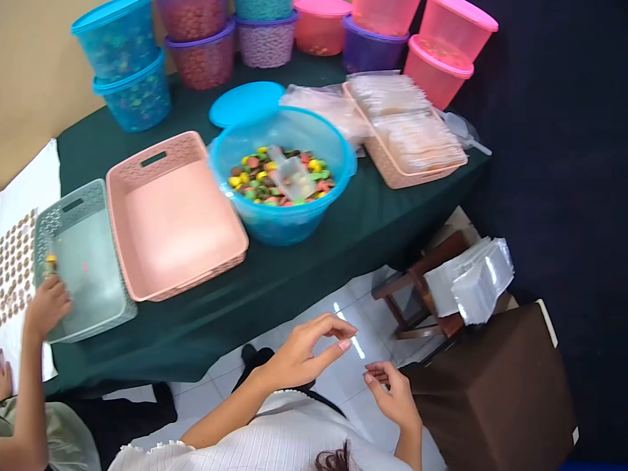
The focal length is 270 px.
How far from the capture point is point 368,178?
2.010 ft

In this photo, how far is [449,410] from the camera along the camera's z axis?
68.9 cm

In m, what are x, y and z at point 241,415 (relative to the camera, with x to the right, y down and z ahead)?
(-0.084, 0.220, 0.269)

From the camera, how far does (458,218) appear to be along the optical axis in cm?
99.5

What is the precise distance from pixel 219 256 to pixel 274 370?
0.28 meters

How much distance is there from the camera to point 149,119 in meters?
0.58

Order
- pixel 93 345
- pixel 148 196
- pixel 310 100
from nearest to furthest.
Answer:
1. pixel 93 345
2. pixel 148 196
3. pixel 310 100

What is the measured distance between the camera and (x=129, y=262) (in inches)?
17.98

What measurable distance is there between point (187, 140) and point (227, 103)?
173 millimetres

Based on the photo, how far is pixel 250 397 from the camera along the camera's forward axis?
10.63 inches

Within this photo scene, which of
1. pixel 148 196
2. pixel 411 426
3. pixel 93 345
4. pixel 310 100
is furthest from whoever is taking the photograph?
pixel 310 100

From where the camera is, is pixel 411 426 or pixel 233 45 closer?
pixel 411 426

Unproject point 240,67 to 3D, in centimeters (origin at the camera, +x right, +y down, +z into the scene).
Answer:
(-23.3, -55.7, 74.3)

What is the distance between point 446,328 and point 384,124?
0.68 metres

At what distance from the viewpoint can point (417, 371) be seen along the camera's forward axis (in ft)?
3.00

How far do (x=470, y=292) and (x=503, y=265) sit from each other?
8.23 inches

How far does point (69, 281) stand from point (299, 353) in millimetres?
557

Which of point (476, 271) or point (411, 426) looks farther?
point (476, 271)

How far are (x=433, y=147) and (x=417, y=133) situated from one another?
0.05 m

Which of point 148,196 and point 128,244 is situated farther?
point 148,196

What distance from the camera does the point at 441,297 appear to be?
2.533 ft

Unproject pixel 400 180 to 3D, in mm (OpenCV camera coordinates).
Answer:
(193, -122, 576)

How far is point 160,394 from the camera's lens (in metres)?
0.96
